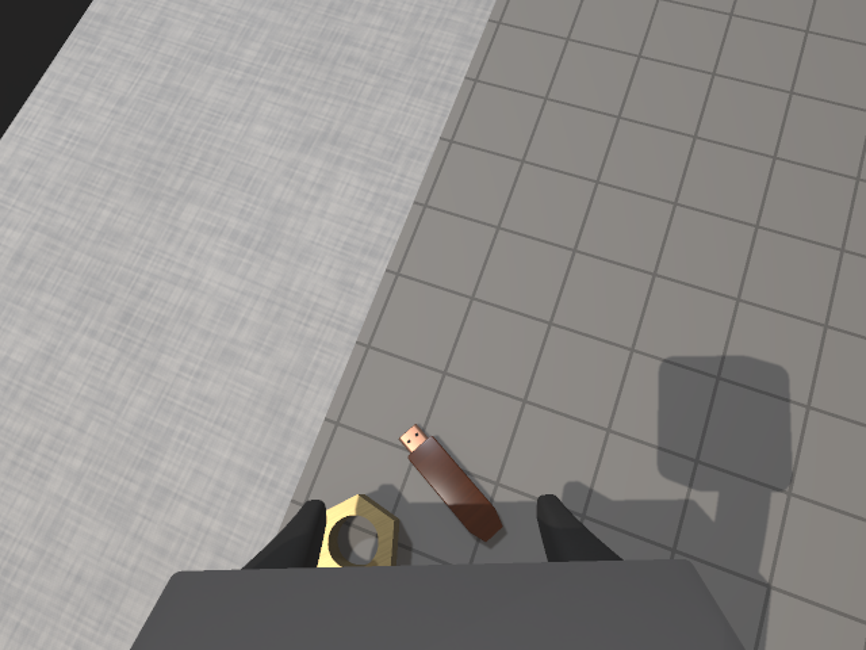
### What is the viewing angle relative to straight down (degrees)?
17

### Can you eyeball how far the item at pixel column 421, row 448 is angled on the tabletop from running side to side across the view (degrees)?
49

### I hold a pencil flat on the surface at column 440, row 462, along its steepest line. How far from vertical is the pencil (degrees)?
90

